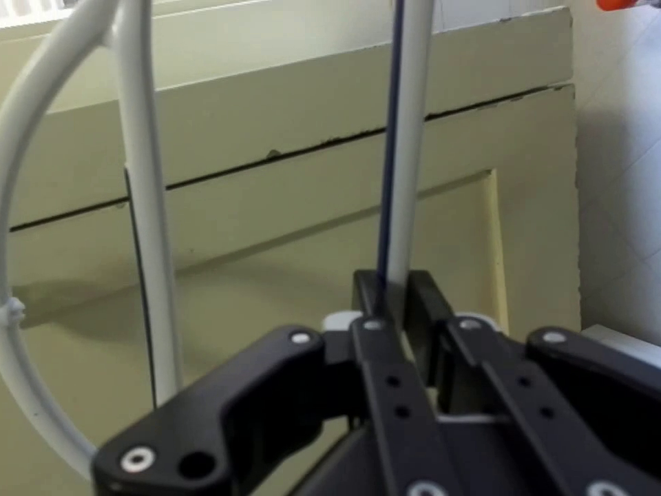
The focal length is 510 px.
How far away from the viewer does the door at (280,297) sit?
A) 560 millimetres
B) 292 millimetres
B

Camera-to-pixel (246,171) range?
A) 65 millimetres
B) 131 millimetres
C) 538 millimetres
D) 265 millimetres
D

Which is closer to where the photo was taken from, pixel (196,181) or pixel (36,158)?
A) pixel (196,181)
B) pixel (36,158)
B

